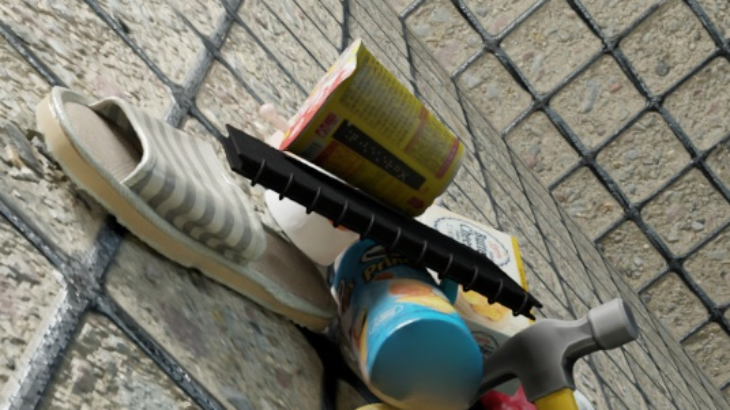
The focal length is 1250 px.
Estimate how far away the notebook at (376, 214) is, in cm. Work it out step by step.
Edge pixels: (221, 143), (539, 306)
Real size parallel to the image plane ≈ 25.5 cm
Apparent size = √((539 − 221)² + (306 − 143)²) = 357 px
Distance = focal length × real size / apparent size = 1250 × 25.5 / 357 = 89.3 cm
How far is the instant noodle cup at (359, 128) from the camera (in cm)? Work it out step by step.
Edge pixels: (311, 90), (445, 191)
Real size parallel to the image plane ≈ 12.3 cm
Apparent size = √((445 − 311)² + (191 − 90)²) = 168 px
Distance = focal length × real size / apparent size = 1250 × 12.3 / 168 = 91.5 cm
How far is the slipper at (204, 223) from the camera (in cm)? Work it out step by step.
Edge pixels: (43, 97), (335, 315)
Real size parallel to the image plane ≈ 23.4 cm
Apparent size = √((335 − 43)² + (315 − 97)²) = 364 px
Distance = focal length × real size / apparent size = 1250 × 23.4 / 364 = 80.4 cm
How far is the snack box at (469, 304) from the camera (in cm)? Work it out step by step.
Edge pixels: (434, 205), (515, 392)
Real size parallel to the image plane ≈ 18.4 cm
Apparent size = √((515 − 434)² + (392 − 205)²) = 204 px
Distance = focal length × real size / apparent size = 1250 × 18.4 / 204 = 112.7 cm
